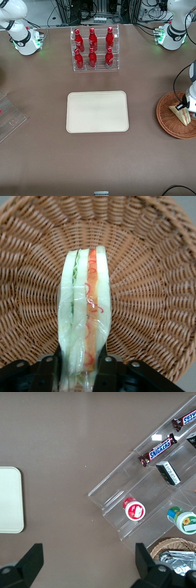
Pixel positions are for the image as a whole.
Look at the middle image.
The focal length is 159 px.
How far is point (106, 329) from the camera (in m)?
0.14
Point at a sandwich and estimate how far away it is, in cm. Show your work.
Pixel: (85, 315)
Endpoints: (57, 318), (111, 318)
Apparent span = 111 - 57 = 54 px
Actual span ≈ 4.8 cm
Distance = focal length × actual span / apparent span = 159 × 4.8 / 54 = 14.1 cm
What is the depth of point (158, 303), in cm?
21.9
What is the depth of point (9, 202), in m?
0.17
